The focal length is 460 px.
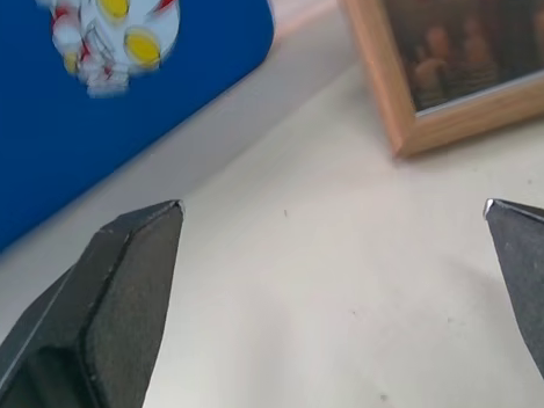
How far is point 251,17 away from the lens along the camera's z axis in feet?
1.047

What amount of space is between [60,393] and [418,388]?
88 millimetres

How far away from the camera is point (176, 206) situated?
10.2 centimetres

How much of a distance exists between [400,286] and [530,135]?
8.3 centimetres

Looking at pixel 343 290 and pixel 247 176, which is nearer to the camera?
pixel 343 290

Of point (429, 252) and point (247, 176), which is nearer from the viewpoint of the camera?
point (429, 252)

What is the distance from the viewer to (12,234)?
0.276 metres

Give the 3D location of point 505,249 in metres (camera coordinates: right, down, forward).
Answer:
(0.050, 0.010, 0.094)

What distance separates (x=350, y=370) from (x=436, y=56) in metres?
0.124

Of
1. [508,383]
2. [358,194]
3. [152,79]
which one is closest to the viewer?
[508,383]

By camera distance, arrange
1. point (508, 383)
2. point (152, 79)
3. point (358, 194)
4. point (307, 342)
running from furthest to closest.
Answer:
point (152, 79)
point (358, 194)
point (307, 342)
point (508, 383)

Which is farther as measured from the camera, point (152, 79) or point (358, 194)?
point (152, 79)

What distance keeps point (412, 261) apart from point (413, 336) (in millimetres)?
30

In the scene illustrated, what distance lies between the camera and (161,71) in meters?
0.294

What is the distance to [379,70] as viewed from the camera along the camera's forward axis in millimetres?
179

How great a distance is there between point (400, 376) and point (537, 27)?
0.450ft

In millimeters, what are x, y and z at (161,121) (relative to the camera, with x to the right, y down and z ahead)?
(-72, -55, 304)

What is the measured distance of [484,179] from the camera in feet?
0.541

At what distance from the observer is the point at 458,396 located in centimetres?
11.0

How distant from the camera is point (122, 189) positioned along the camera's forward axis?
0.292 metres

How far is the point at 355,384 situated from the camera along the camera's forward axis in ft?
0.412

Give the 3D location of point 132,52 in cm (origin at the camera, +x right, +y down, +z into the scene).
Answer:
(-8.4, -9.2, 28.0)

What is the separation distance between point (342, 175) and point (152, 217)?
0.435 ft
